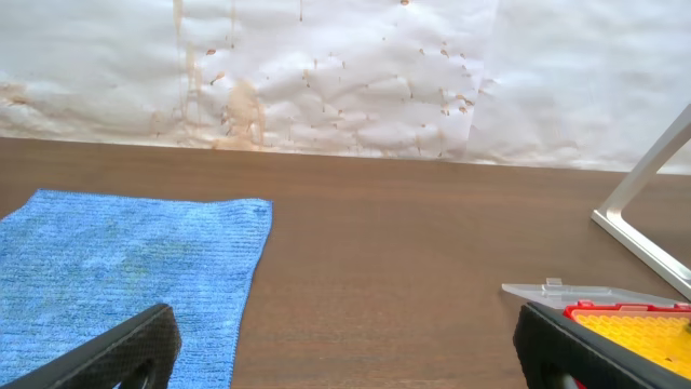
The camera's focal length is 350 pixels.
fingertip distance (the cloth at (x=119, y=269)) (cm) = 32.6
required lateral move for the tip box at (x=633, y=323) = right
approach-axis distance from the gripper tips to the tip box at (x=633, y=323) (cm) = 14.6
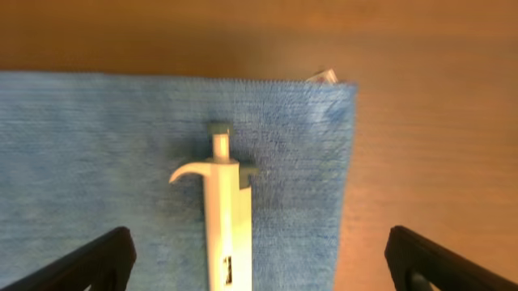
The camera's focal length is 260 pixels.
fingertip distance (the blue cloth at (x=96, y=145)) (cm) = 13.4
